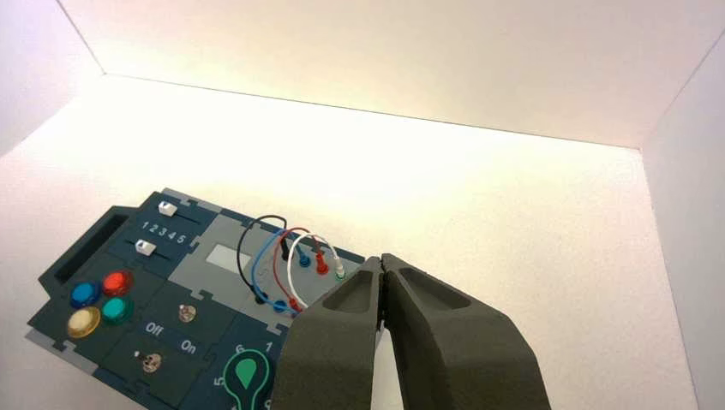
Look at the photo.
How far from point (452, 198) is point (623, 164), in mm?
291 millimeters
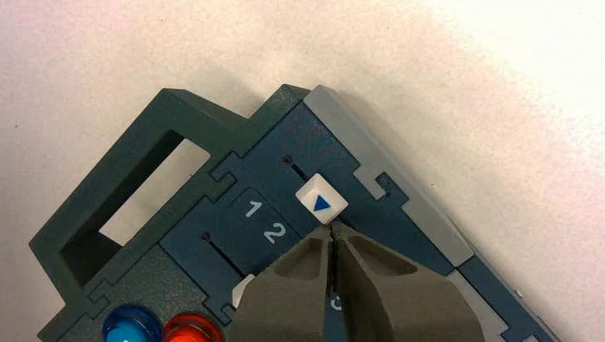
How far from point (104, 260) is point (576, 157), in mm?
294 millimeters
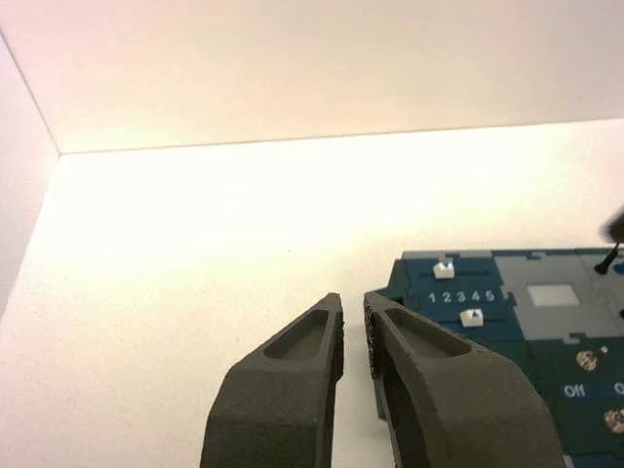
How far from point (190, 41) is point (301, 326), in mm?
576 millimeters
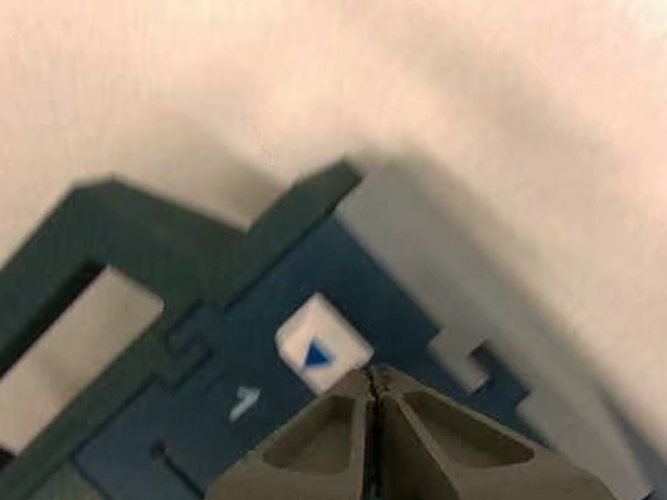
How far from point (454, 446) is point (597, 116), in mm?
160 millimeters
